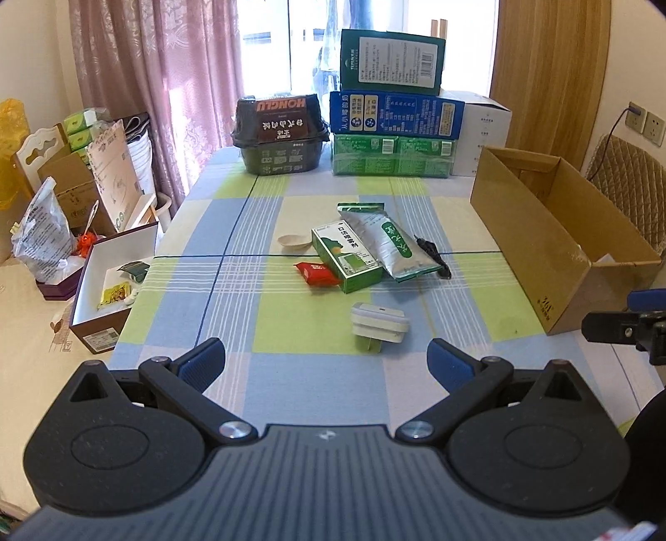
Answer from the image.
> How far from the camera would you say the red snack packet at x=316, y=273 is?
40.3 centimetres
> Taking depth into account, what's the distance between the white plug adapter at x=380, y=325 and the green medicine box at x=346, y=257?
13.3 centimetres
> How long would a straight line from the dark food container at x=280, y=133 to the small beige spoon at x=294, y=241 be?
25.6 centimetres
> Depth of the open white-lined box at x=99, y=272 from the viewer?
75.2 centimetres
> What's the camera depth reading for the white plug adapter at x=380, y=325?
30.7 centimetres
